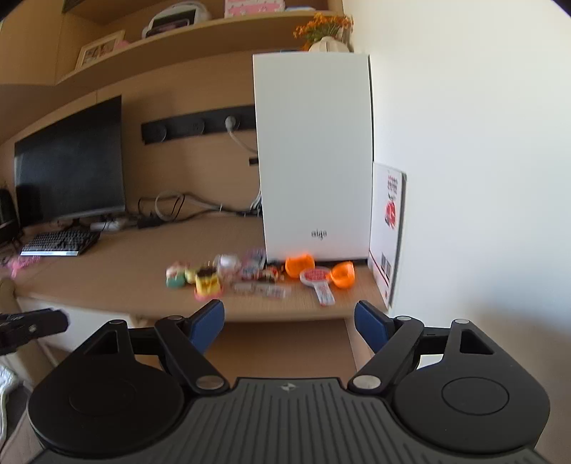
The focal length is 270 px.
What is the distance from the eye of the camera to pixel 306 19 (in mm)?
493

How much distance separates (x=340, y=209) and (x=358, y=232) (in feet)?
0.196

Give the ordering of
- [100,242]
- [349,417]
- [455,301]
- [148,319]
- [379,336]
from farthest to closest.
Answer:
[100,242], [148,319], [455,301], [379,336], [349,417]

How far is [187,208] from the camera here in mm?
929

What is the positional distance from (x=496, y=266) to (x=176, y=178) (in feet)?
3.163

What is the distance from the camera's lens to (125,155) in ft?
2.764

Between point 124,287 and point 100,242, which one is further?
point 100,242

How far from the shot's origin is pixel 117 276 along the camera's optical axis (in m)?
0.541

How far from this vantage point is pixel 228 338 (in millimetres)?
536

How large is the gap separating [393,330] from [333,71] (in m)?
0.432

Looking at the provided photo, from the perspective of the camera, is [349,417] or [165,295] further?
[165,295]

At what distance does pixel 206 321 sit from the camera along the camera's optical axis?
10.0cm

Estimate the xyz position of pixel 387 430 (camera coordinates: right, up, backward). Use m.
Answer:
(0.020, -0.038, -0.042)

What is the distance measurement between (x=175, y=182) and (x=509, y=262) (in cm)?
98.0

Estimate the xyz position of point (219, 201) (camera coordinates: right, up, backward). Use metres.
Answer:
(-0.257, 0.160, -0.927)

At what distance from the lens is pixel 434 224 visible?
27.1 centimetres

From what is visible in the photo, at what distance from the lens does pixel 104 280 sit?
0.520 metres

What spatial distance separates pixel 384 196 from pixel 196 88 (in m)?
0.779

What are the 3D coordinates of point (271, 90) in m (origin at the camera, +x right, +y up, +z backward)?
(-0.033, 0.265, -0.395)

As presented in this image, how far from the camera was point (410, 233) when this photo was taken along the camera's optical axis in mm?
336

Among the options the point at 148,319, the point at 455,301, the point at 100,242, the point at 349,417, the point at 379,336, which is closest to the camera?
the point at 349,417

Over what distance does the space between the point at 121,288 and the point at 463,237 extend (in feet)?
1.980

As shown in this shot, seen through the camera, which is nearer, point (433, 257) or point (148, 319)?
point (433, 257)
